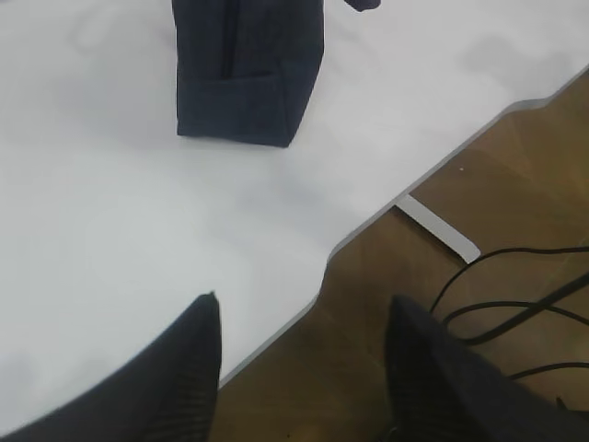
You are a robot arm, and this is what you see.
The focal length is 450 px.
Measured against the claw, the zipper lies left.
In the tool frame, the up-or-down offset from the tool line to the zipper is 6cm up.
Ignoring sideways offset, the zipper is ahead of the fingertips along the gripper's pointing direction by 33cm.
